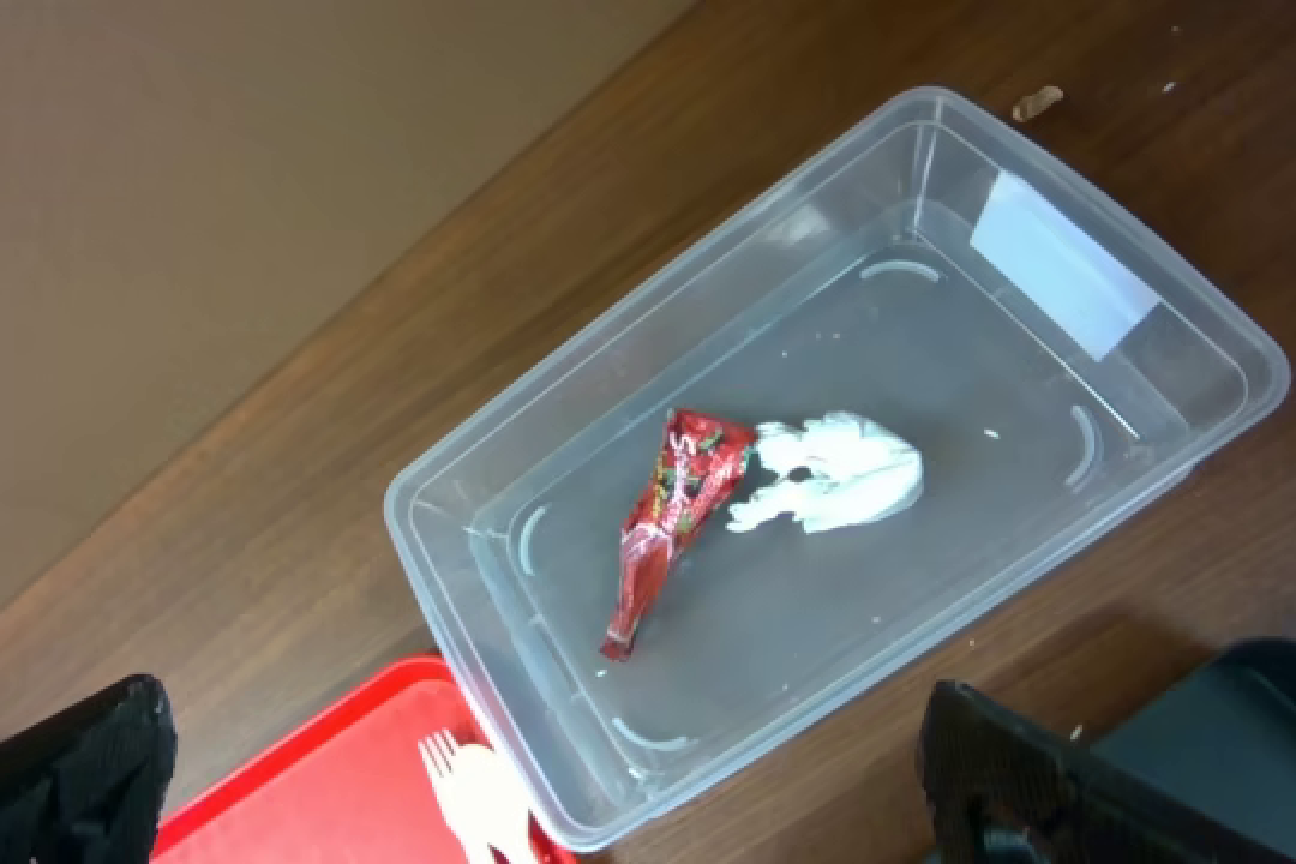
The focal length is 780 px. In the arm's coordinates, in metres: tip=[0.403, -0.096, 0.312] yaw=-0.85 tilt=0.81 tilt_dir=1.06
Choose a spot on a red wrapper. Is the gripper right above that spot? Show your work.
Red wrapper: pixel (704, 457)
Going straight down, the gripper lands at: (762, 697)
Error right in the image ≈ -0.018 m
Error up in the image ≈ 0.119 m
Image right, in the arm's axes = (cos(yaw), sin(yaw)) = (cos(-0.85), sin(-0.85)) = (0.660, -0.751)
Image up, in the arm's axes = (-sin(yaw), cos(yaw)) = (0.751, 0.660)
Move = error right · image right + error up · image up = -0.018 · (0.660, -0.751) + 0.119 · (0.751, 0.660) = (0.077, 0.092) m
New position = tip + move = (0.403, -0.096) + (0.077, 0.092) = (0.480, -0.004) m
Distance to move = √(0.077² + 0.092²) = 0.120 m
Lined up (within 0.02 m)? 0.120 ≥ 0.02, so no
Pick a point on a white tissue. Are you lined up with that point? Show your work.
White tissue: pixel (858, 457)
Going straight down, the gripper lands at: (762, 697)
Error right in the image ≈ 0.055 m
Error up in the image ≈ 0.109 m
Image right, in the arm's axes = (cos(yaw), sin(yaw)) = (cos(-0.85), sin(-0.85)) = (0.660, -0.751)
Image up, in the arm's axes = (-sin(yaw), cos(yaw)) = (0.751, 0.660)
Move = error right · image right + error up · image up = 0.055 · (0.660, -0.751) + 0.109 · (0.751, 0.660) = (0.118, 0.031) m
New position = tip + move = (0.403, -0.096) + (0.118, 0.031) = (0.521, -0.065) m
Distance to move = √(0.118² + 0.031²) = 0.122 m
Lined up (within 0.02 m)? 0.122 ≥ 0.02, so no
